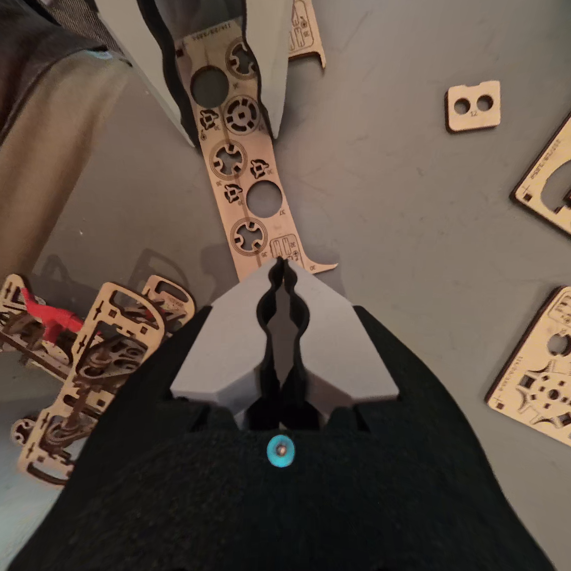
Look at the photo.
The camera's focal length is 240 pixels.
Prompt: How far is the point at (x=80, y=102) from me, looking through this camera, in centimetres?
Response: 20.9 centimetres

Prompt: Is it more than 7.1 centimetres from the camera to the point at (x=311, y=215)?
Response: yep

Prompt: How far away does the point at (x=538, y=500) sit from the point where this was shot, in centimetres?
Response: 16.9 centimetres

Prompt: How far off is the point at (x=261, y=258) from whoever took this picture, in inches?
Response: 6.5 inches

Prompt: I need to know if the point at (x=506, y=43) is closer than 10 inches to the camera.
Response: yep

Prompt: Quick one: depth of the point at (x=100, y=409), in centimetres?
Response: 13.4 centimetres

